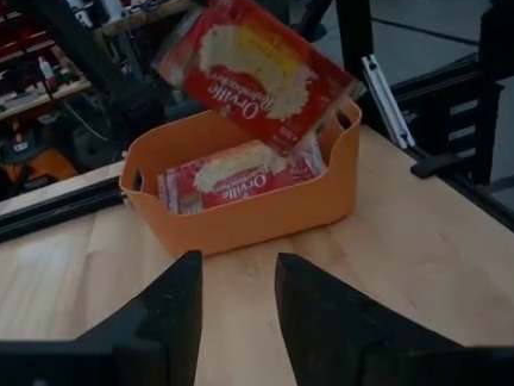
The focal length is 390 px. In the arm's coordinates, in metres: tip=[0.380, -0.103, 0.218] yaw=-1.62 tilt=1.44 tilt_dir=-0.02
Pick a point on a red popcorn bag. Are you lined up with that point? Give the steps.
Red popcorn bag: pixel (257, 67)
Spot straight below the gripper: below the image
Error right in the image ≈ 0.036 m
Error up in the image ≈ 0.277 m
Image right, in the arm's axes = (cos(yaw), sin(yaw)) = (cos(-1.62), sin(-1.62)) = (-0.049, -0.999)
Image up, in the arm's axes = (-sin(yaw), cos(yaw)) = (0.999, -0.049)
Move = error right · image right + error up · image up = 0.036 · (-0.049, -0.999) + 0.277 · (0.999, -0.049) = (0.275, -0.050) m
New position = tip + move = (0.380, -0.103) + (0.275, -0.050) = (0.655, -0.153) m
Distance to move = √(0.275² + (-0.050)²) = 0.280 m
Lined up (within 0.02 m)? 0.280 ≥ 0.02, so no
